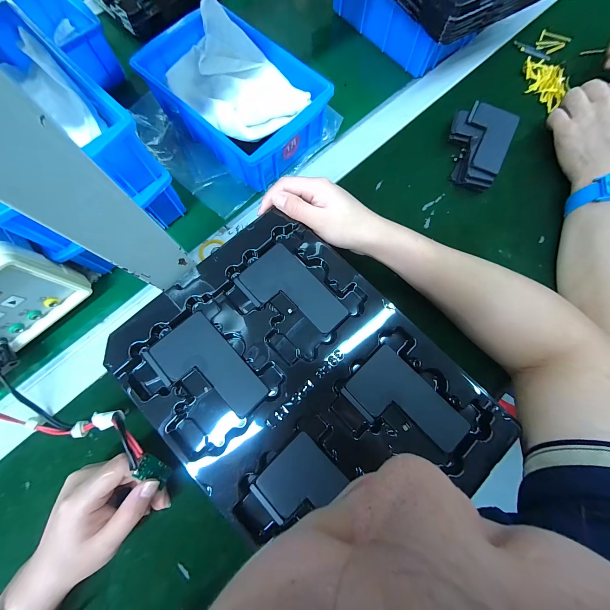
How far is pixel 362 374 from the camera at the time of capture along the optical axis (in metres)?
0.232

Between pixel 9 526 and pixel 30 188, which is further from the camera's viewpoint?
pixel 9 526

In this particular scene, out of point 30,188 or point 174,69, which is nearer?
point 30,188

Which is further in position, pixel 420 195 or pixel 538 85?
pixel 538 85

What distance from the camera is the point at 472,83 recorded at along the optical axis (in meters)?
0.374

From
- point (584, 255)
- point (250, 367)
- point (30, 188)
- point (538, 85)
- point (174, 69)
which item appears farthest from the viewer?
point (538, 85)

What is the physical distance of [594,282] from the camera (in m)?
0.266

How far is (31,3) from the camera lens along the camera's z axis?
34.0 centimetres

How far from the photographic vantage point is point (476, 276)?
24.3 centimetres

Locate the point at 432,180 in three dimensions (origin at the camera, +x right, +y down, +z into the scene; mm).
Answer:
(163, -159, 341)

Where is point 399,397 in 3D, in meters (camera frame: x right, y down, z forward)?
(0.080, 0.078, 0.226)

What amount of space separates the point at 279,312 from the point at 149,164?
182 millimetres

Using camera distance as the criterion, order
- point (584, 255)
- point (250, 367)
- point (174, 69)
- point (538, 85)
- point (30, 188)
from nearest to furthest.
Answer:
point (30, 188), point (250, 367), point (584, 255), point (174, 69), point (538, 85)

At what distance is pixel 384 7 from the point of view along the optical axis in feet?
1.148

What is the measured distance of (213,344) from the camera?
23.2cm

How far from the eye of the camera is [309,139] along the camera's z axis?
0.336 metres

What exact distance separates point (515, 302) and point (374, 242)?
132 mm

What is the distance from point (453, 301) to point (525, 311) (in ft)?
0.181

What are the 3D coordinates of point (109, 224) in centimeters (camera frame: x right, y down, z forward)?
(-11.8, -4.9, 16.1)

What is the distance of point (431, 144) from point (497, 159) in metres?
0.081

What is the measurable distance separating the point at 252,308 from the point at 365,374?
0.380 ft

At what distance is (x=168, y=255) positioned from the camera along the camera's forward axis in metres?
0.215

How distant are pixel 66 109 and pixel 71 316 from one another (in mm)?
199
